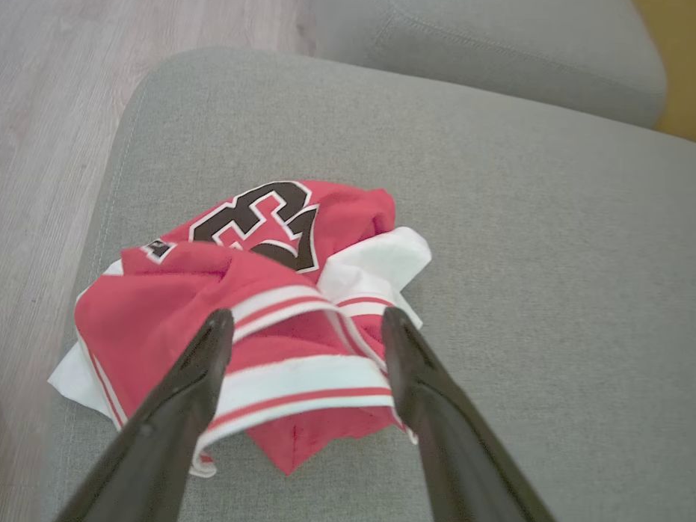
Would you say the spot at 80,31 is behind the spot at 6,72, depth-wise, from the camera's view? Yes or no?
yes
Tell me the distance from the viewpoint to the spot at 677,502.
0.342 m
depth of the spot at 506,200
0.424 m
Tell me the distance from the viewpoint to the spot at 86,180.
0.644 m
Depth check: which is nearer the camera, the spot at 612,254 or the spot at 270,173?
the spot at 270,173
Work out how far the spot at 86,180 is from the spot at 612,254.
0.817 m
